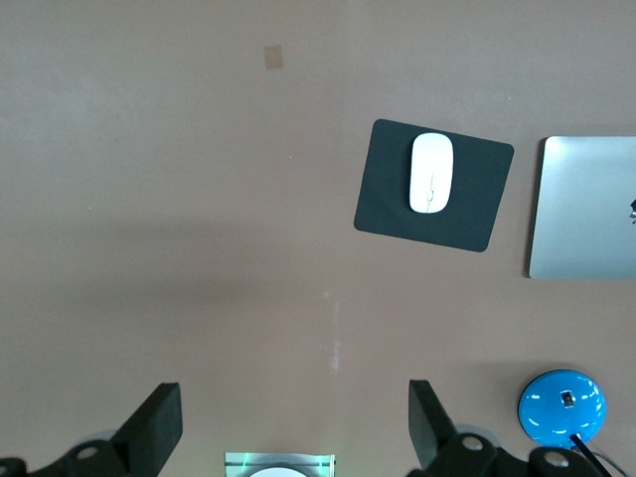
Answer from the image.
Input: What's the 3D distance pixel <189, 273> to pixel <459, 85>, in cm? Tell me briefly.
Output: Pixel <459, 85> lies at a distance from pixel <189, 273> of about 48.1 centimetres.
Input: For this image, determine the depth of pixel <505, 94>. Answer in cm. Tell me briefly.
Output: The range from the camera to pixel <505, 94> is 53.4 centimetres.
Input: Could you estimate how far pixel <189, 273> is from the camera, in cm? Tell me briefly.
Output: From the lens, pixel <189, 273> is about 59.4 centimetres away.
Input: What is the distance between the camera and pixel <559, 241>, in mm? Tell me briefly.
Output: Looking through the camera, pixel <559, 241> is about 573 millimetres away.
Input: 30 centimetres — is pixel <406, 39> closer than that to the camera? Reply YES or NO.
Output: NO.
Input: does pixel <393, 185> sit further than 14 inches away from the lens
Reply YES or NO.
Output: YES.
